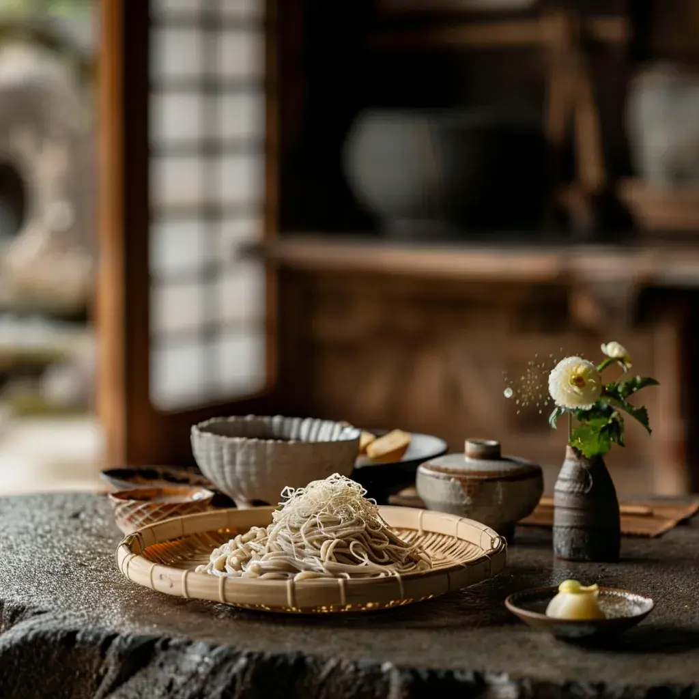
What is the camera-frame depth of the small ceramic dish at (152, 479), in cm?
175.6
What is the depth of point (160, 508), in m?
1.64
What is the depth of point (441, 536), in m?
1.48
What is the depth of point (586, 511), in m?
1.59
